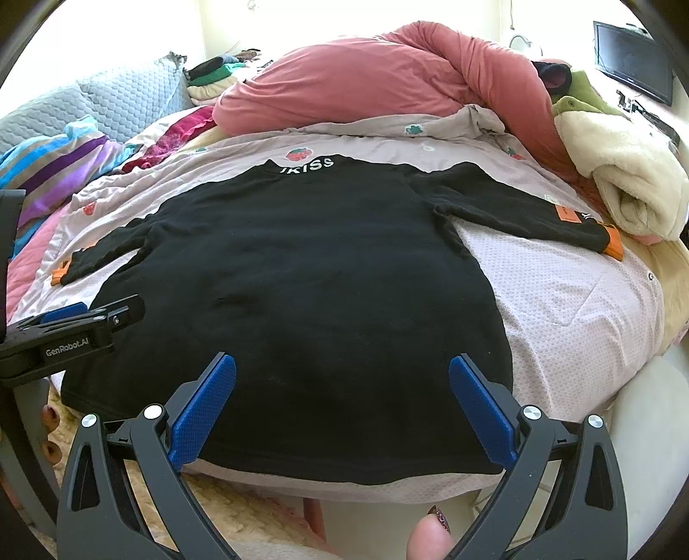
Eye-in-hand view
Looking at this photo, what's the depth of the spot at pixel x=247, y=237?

That's 29.3 centimetres.

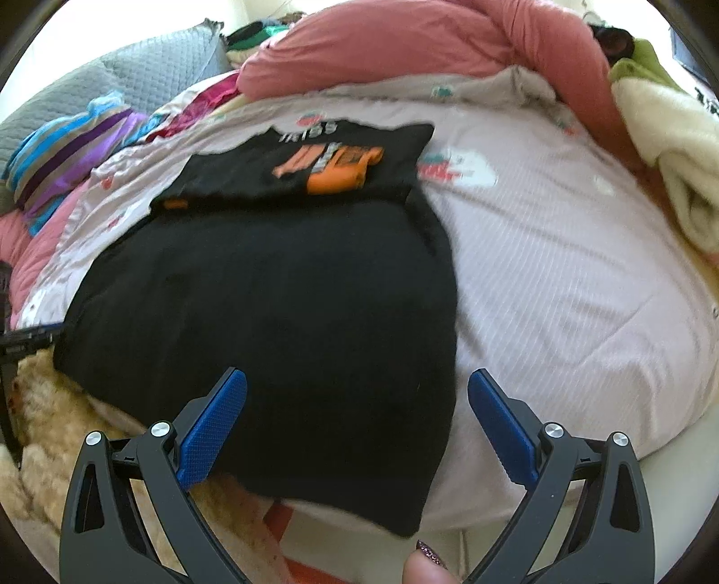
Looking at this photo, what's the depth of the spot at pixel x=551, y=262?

That's 17.5 centimetres.

